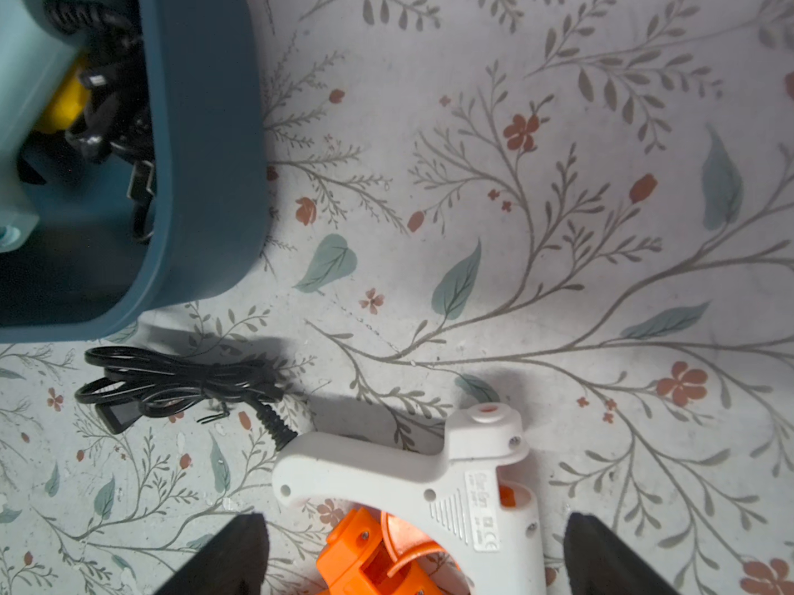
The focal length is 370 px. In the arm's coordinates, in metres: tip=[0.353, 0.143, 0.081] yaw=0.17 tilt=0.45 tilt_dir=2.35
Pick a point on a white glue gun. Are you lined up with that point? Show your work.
White glue gun: at (476, 512)
Going straight down, the gripper lands at: (452, 454)
Error right in the picture ≈ 0.010 m
Error up in the picture ≈ -0.021 m
Picture right, in the arm's axes = (cos(yaw), sin(yaw)) = (cos(0.17), sin(0.17)) = (0.986, 0.169)
Picture up, in the arm's axes = (-sin(yaw), cos(yaw)) = (-0.169, 0.986)
Move = error right × picture right + error up × picture up = 0.010 × (0.986, 0.169) + (-0.021) × (-0.169, 0.986) = (0.013, -0.019) m
Target = tip + move = (0.353, 0.143) + (0.013, -0.019) = (0.366, 0.124) m
Length of the move = √(0.013² + (-0.019)²) = 0.023 m
Lined up (within 0.02 m)? 0.023 ≥ 0.02, so no
